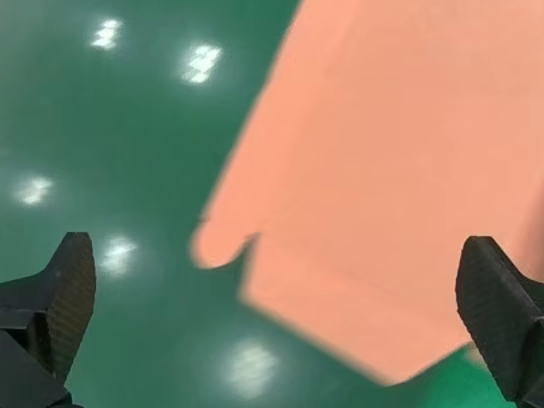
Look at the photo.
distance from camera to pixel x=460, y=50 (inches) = 15.0
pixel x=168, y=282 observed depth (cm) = 50.1
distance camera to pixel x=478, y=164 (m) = 0.355
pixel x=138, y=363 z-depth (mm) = 501
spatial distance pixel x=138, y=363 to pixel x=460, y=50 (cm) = 35.8
